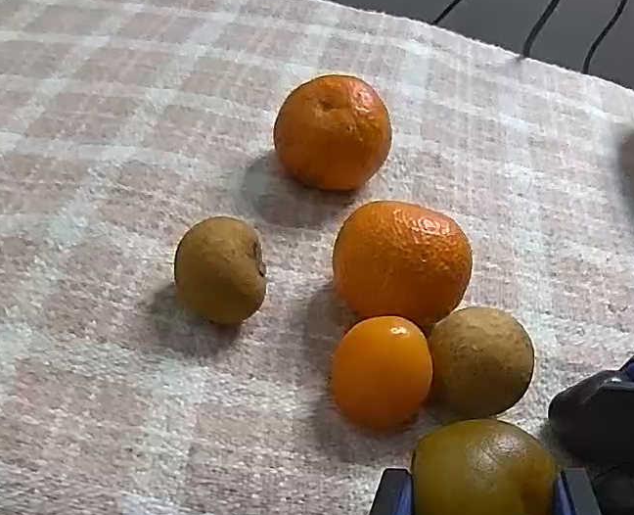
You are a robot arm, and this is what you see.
For this image, is pixel (292, 206) less than 9 centimeters away from the camera?
(A) No
(B) Yes
=> A
Which is at less depth: pixel (323, 233) or pixel (56, 480)?
(A) pixel (323, 233)
(B) pixel (56, 480)
=> B
Which one's nearer, pixel (30, 252) or pixel (376, 328)?
(A) pixel (30, 252)
(B) pixel (376, 328)
=> B
